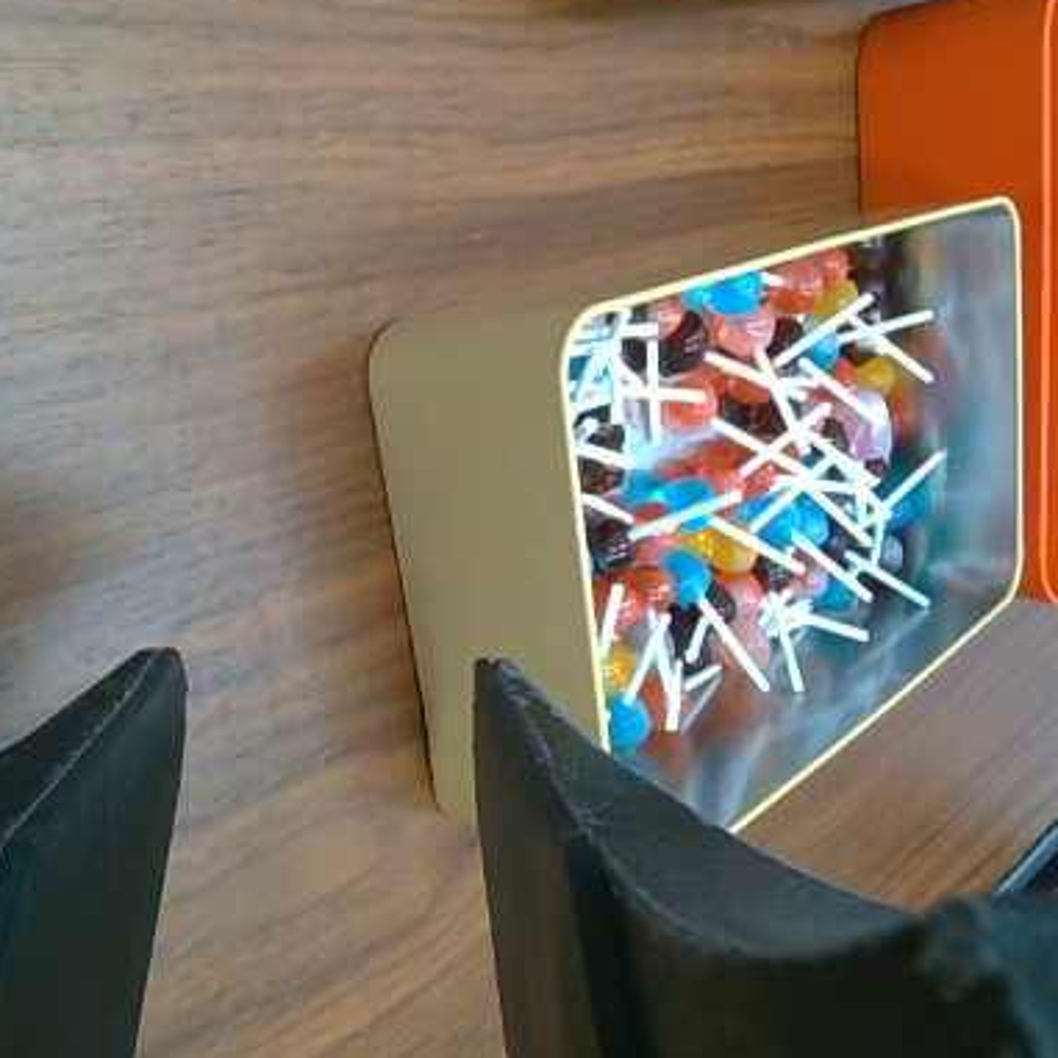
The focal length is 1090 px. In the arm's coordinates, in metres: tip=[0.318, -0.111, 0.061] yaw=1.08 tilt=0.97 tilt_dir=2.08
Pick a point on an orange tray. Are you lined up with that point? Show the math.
Orange tray: pixel (964, 76)
Where the gripper would land if lowered straight down: (153, 622)
Error right in the picture ≈ 0.234 m
Error up in the picture ≈ 0.132 m
Picture right, in the arm's axes = (cos(yaw), sin(yaw)) = (cos(1.08), sin(1.08)) = (0.471, 0.882)
Picture up, in the arm's axes = (-sin(yaw), cos(yaw)) = (-0.882, 0.471)
Move = error right × picture right + error up × picture up = 0.234 × (0.471, 0.882) + 0.132 × (-0.882, 0.471) = (-0.006, 0.269) m
New position = tip + move = (0.318, -0.111) + (-0.006, 0.269) = (0.312, 0.158) m
Distance to move = √((-0.006)² + 0.269²) = 0.269 m
Lined up (within 0.02 m)? 0.269 ≥ 0.02, so no
